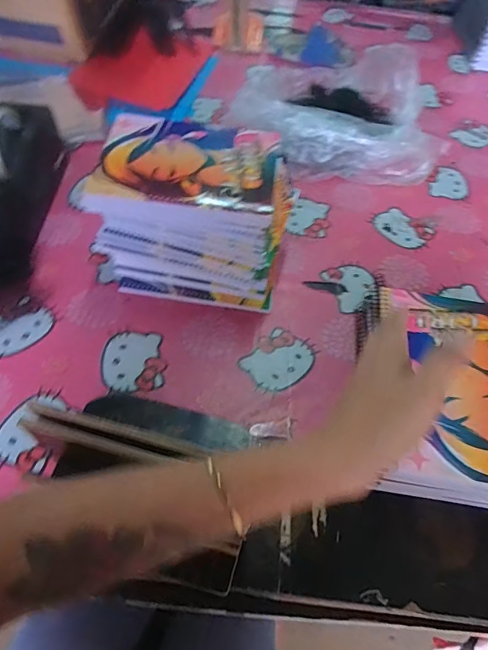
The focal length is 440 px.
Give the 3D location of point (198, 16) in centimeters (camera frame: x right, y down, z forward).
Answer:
(-10.3, -69.6, 98.9)

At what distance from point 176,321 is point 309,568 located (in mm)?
306

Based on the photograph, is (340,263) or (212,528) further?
(340,263)

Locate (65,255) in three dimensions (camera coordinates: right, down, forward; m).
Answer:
(-0.244, -0.095, 0.597)

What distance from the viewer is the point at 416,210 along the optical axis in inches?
27.00

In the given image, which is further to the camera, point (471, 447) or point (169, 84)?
point (169, 84)

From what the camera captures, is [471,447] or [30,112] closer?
[471,447]

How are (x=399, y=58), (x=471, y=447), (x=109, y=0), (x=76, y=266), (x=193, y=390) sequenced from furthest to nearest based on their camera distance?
(x=109, y=0) > (x=399, y=58) > (x=76, y=266) > (x=193, y=390) > (x=471, y=447)

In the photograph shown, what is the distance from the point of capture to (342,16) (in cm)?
105.9

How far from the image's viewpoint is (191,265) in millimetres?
526

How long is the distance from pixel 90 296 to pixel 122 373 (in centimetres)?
12.0

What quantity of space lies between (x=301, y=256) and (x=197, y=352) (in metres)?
0.211

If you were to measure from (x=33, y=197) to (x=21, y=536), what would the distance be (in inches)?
18.57

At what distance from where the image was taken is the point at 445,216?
2.239ft

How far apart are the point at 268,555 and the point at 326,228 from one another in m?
0.445

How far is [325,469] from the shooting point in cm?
26.1

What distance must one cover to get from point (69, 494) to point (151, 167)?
353 millimetres

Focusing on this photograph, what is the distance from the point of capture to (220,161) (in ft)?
1.636

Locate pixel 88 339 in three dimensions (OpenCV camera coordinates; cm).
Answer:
(-18.6, 1.7, 52.5)

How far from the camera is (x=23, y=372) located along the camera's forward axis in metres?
0.499

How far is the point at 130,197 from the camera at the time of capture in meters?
0.449

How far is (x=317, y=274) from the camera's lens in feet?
1.980

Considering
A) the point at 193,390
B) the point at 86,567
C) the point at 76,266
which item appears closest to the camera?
the point at 86,567
